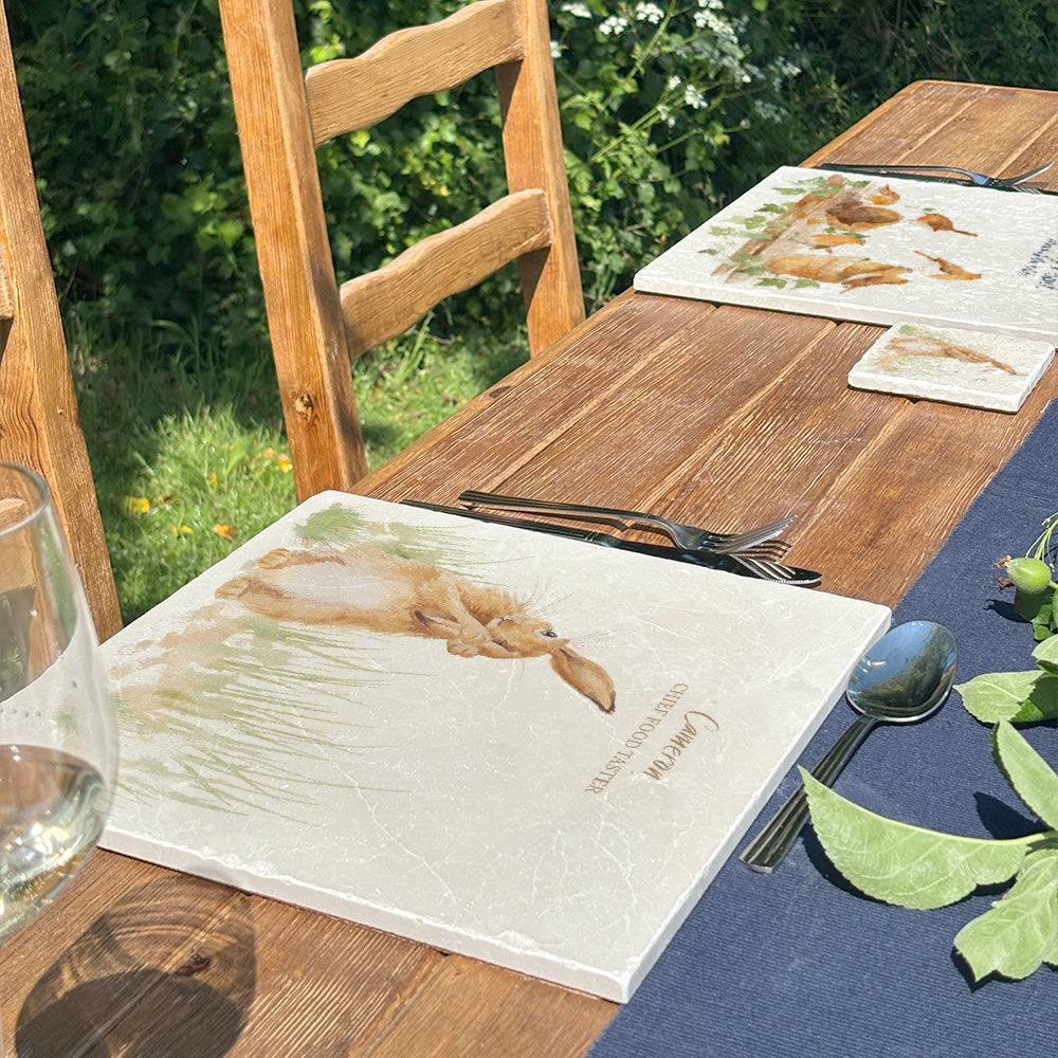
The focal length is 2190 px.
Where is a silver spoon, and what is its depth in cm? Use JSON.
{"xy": [878, 699], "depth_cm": 101.7}
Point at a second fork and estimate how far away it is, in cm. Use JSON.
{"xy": [634, 521], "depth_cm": 119.2}
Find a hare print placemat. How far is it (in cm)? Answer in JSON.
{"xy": [467, 731], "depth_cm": 98.9}
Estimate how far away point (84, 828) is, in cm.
81.1
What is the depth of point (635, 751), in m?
0.971
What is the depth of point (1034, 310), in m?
1.413
